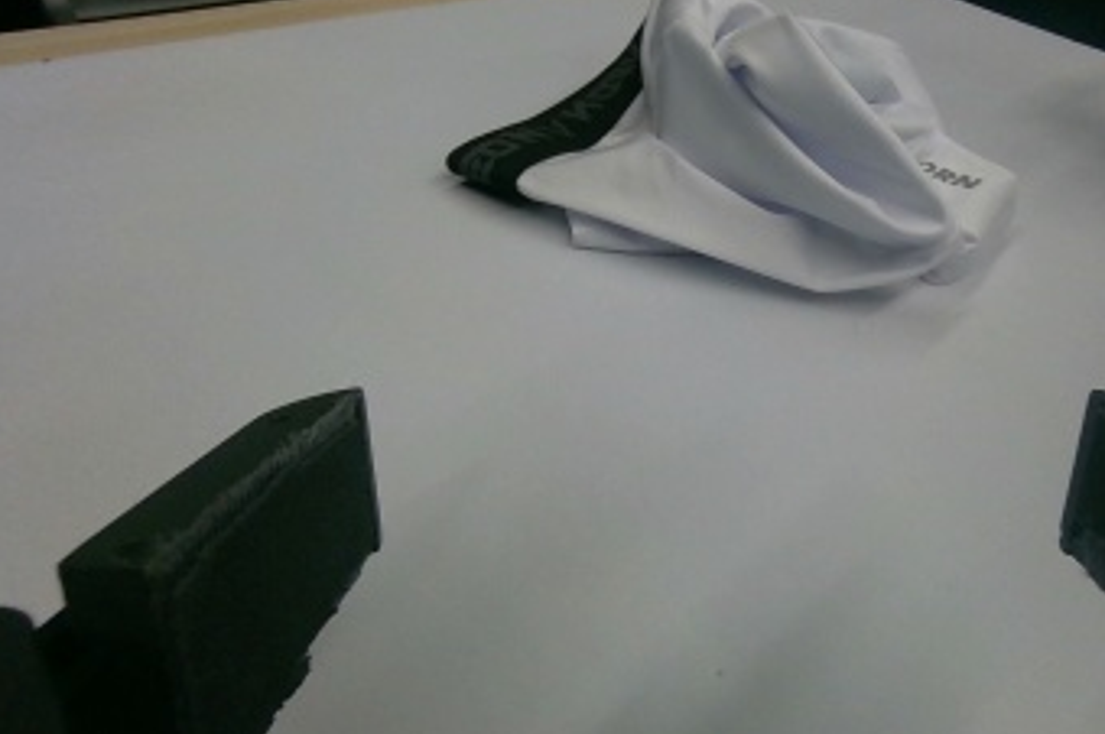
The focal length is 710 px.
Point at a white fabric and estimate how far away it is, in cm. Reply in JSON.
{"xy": [778, 164], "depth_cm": 23.9}
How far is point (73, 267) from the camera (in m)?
0.22
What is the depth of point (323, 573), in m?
0.07
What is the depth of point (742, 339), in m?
0.24
